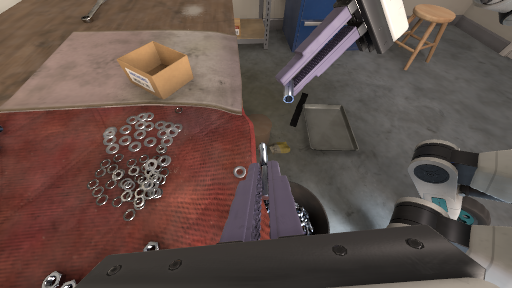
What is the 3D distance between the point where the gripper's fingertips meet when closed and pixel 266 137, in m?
0.790

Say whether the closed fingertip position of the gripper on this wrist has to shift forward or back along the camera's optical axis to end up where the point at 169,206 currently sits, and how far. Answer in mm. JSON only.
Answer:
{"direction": "forward", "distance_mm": 51}

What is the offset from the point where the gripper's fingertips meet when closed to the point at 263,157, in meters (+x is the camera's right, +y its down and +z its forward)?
(-0.001, -0.015, 0.012)

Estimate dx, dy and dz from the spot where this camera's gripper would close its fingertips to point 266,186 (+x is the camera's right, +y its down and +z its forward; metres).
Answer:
(0.001, 0.014, -0.011)

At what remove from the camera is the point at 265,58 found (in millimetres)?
1593

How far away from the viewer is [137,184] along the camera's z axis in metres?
0.273

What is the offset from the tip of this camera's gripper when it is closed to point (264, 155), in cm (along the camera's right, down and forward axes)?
(0.0, -1.7, 1.4)

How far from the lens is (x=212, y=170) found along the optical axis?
0.290 meters

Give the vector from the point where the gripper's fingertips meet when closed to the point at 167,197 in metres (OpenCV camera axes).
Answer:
(-0.136, 0.045, 0.058)

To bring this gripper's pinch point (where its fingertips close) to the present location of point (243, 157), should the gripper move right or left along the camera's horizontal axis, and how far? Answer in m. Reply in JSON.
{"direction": "left", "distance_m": 0.030}

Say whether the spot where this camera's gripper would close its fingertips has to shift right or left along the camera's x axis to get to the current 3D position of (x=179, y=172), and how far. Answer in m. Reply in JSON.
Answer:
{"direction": "left", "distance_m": 0.128}

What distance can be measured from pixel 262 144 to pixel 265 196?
0.219ft

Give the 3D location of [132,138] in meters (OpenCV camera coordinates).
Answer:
(-0.215, -0.010, 0.321)

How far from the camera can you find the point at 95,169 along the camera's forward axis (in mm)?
285

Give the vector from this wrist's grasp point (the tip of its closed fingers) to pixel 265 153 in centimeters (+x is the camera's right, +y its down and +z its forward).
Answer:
(0.2, -2.0, 1.6)

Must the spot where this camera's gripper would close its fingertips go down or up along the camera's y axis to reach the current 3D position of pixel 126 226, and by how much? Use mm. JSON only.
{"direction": "down", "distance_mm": 77}

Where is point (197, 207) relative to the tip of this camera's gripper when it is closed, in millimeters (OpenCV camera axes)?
(-91, 57, 51)

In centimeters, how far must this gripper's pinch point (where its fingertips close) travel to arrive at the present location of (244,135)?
13.7
